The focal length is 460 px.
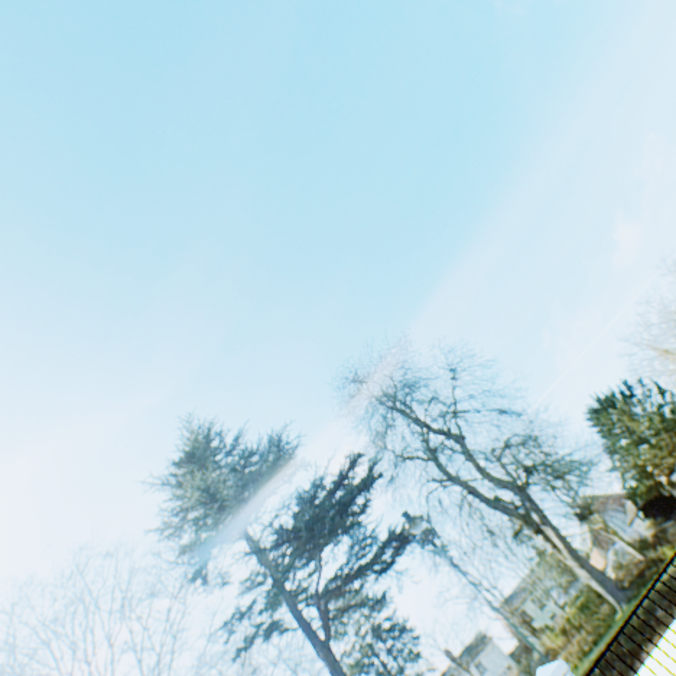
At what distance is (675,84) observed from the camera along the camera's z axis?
1994 inches

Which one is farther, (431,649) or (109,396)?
(109,396)

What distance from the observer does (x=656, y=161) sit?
176 ft

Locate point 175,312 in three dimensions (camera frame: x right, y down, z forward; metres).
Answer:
(-23.93, -3.70, 67.90)

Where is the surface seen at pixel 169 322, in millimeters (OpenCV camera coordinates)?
(-24761, -2208, 67833)

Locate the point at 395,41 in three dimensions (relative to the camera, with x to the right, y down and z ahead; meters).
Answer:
(7.29, -37.81, 58.87)

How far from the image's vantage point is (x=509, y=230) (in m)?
62.5

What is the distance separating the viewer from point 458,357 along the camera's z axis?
6611 centimetres

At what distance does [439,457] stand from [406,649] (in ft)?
78.7

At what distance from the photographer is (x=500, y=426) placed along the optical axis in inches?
2485

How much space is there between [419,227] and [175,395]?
43043 mm

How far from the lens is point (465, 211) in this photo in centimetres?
6396

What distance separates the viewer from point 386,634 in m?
58.8

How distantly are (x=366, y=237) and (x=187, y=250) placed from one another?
26.3 metres

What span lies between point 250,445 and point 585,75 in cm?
6406

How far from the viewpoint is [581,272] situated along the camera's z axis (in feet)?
196

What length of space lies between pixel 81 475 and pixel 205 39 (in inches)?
2368

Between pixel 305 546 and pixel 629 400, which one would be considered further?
pixel 305 546

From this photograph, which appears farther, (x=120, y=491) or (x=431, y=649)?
(x=120, y=491)

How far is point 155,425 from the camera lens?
6680 cm

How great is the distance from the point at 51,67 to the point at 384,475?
6849 cm
